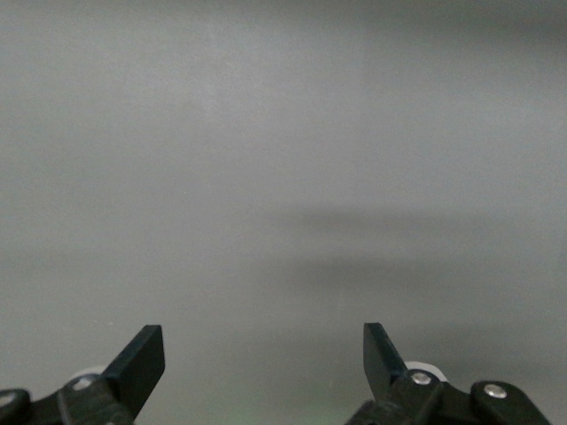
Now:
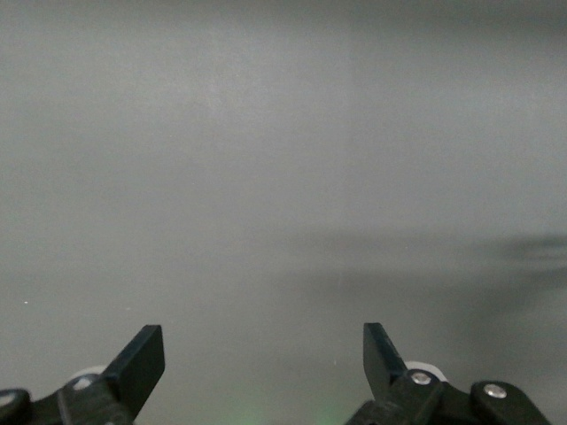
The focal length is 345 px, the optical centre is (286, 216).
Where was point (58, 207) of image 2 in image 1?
[34, 213]
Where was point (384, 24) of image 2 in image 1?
[402, 25]
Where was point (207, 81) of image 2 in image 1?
[203, 80]
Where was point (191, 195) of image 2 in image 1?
[182, 204]
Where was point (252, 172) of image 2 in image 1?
[250, 182]
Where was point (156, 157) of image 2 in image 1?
[144, 162]
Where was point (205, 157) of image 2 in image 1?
[199, 164]
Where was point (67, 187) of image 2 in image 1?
[44, 191]
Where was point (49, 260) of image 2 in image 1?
[23, 270]
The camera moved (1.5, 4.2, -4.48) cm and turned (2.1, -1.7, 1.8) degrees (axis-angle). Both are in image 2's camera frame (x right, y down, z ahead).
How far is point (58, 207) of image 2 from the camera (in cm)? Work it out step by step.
Match in image 1: (34, 213)
Lens distortion: small
Corrected for the turn = (34, 213) rotated by (-2.1, 1.7, -1.8) degrees = (49, 233)
Parallax in y = 233 - 207 = 26 px
Pixels from centre = 233 - 216 = 17 px
Depth = (focal length · move down - pixels from centre · move ahead) / parallax = (345 · 4.2 - 17 · (-4.48)) / 26 = (1449 - (-76.16)) / 26 = 1525.16 / 26 = 58.7 cm
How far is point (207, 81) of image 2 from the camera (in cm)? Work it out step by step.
Match in image 1: (203, 80)
Lens distortion: small
Corrected for the turn = (203, 80) rotated by (-2.1, 1.7, -1.8) degrees = (211, 98)
Parallax in y = 98 - 81 = 17 px
Pixels from centre = 98 - 216 = -118 px
Depth = (focal length · move down - pixels from centre · move ahead) / parallax = (345 · 4.2 - (-118) · (-4.48)) / 17 = (1449 - 528.64) / 17 = 920.36 / 17 = 54.1 cm
